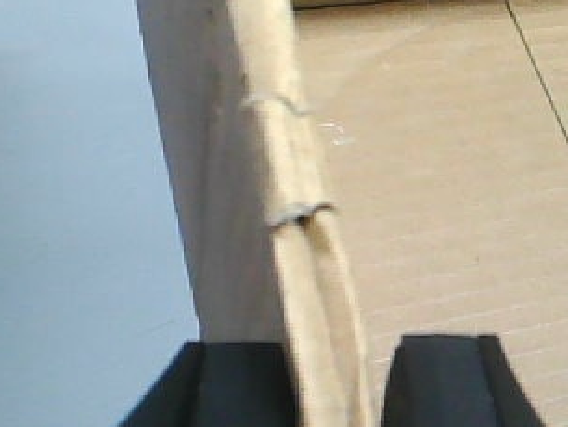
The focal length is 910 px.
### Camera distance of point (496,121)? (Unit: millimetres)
350 millimetres

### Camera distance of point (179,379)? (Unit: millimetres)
98 millimetres

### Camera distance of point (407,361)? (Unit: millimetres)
98 millimetres

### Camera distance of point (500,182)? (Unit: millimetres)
338 millimetres

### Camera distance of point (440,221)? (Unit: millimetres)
329 millimetres

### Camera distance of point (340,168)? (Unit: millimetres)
342 millimetres

